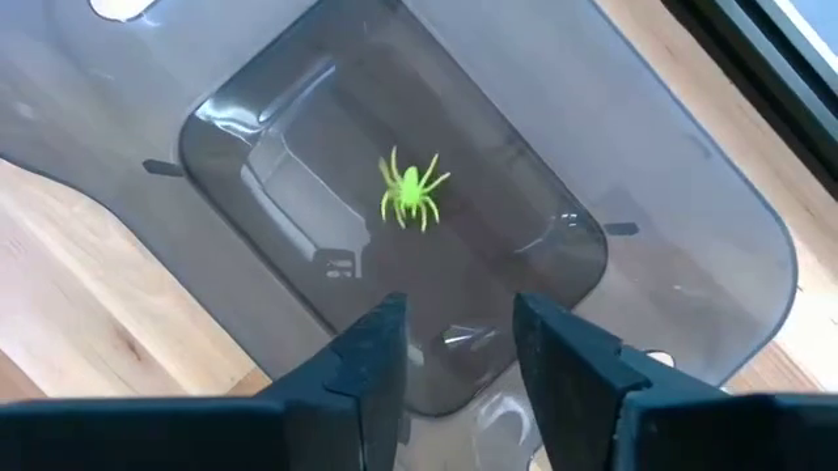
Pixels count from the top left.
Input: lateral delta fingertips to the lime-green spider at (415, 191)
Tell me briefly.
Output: My estimate is 0.015 m left.
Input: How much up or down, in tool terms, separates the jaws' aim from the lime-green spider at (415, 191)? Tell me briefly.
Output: Nudge it 0.009 m up.
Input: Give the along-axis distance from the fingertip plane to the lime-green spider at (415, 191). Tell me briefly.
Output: 0.082 m forward.
